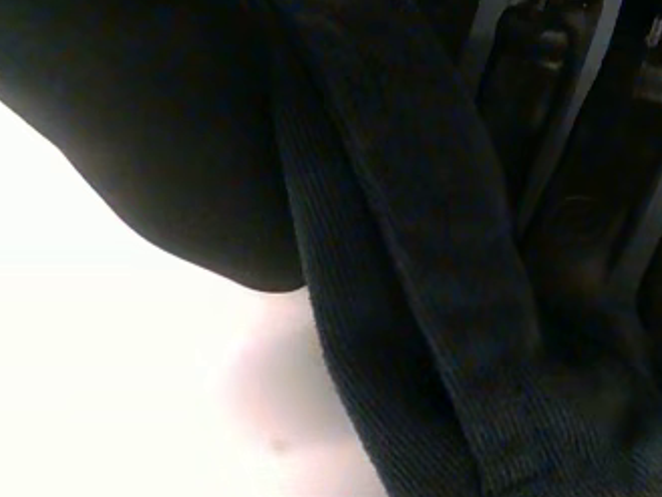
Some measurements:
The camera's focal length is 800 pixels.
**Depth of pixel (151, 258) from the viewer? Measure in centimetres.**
Roughly 16.5 cm.

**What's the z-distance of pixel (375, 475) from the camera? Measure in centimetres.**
14.4 cm from the camera.

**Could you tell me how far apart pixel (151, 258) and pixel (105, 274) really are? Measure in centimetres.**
About 0.9 cm.

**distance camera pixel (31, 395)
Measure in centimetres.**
Pixel (31, 395) sits about 14.8 cm away.

